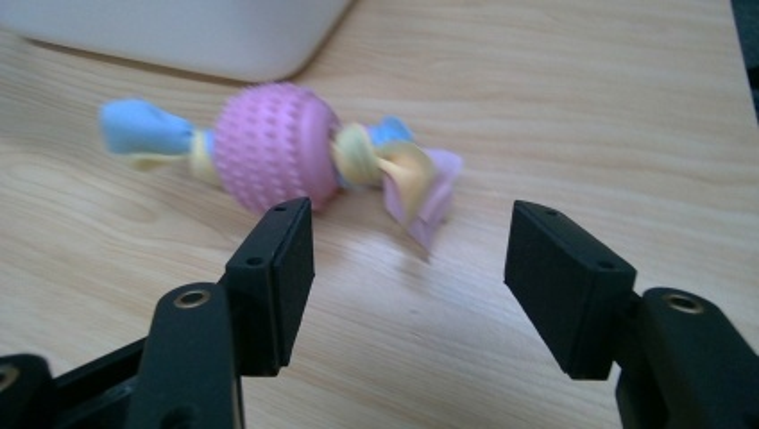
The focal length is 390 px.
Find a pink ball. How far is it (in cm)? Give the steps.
Pixel: (278, 122)
Opposite edges: (215, 148), (328, 148)
Span in the image = 328 − 215 = 113 px
Actual span ≈ 4.5 cm
Depth = focal length × actual span ÷ span in the image = 390 × 4.5 ÷ 113 = 15.5 cm
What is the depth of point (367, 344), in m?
0.15
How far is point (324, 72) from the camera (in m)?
0.24
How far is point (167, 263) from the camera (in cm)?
17.6
